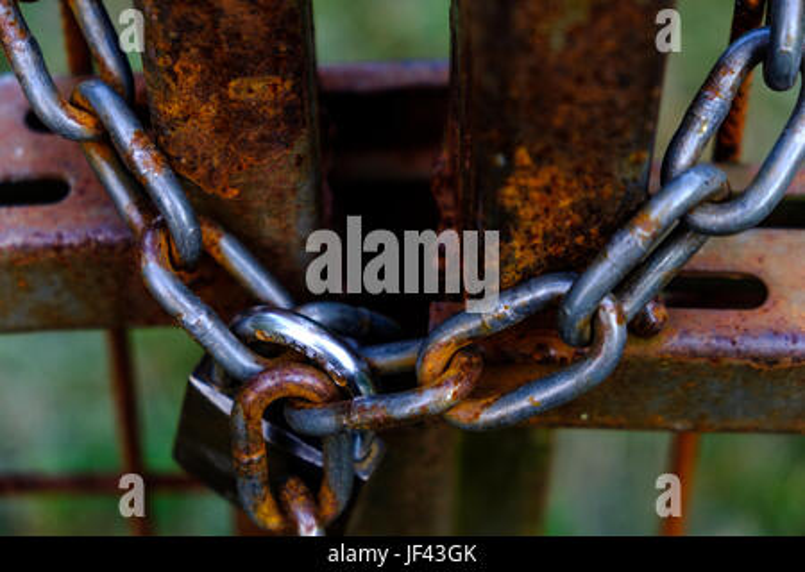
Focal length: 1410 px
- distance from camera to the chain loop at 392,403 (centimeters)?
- The camera is 31.9 centimeters from the chain loop at 392,403.
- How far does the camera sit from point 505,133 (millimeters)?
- Around 303 millimeters.
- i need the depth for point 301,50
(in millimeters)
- Looks like 321 millimeters.
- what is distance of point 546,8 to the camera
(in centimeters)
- Roughly 28.7 centimeters from the viewpoint.
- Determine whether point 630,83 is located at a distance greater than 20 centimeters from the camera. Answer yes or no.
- yes
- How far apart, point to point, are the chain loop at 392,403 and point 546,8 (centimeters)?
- Somewhere around 9.5 centimeters.
